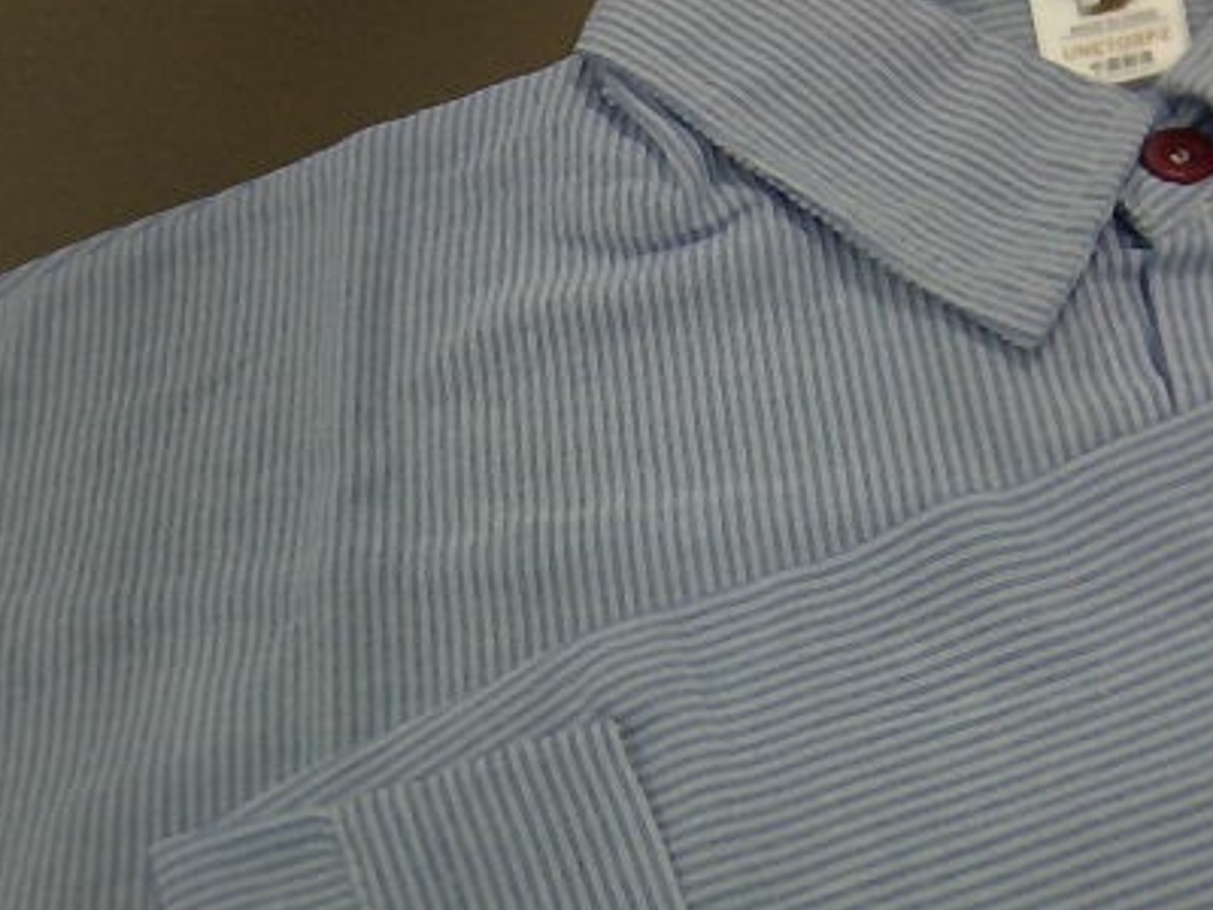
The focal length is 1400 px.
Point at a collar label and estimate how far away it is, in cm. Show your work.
Position in the image: (1114, 22)
Endpoints: (1038, 37), (1185, 13)
Apparent size = sqrt((1185 - 1038)^2 + (37 - 13)^2) = 149 px
Actual size: about 2.6 cm
Depth = focal length * actual size / apparent size = 1400 * 2.6 / 149 = 24.4 cm
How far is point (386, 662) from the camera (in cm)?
22.5
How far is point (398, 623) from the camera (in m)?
0.227
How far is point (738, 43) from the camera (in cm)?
25.4
